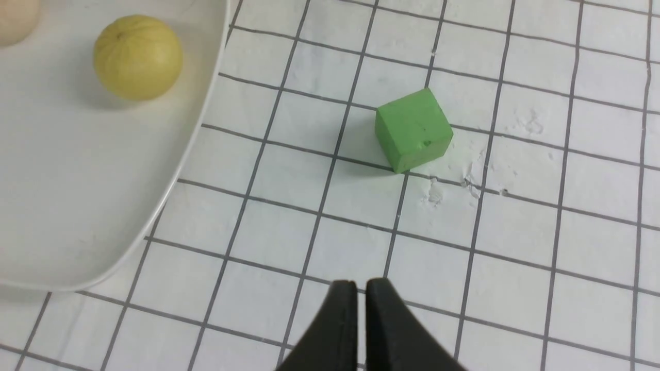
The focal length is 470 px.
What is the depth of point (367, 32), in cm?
34.5
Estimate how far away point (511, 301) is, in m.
0.28
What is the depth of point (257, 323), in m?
0.28
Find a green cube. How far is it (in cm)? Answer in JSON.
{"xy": [413, 129], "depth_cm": 27.7}
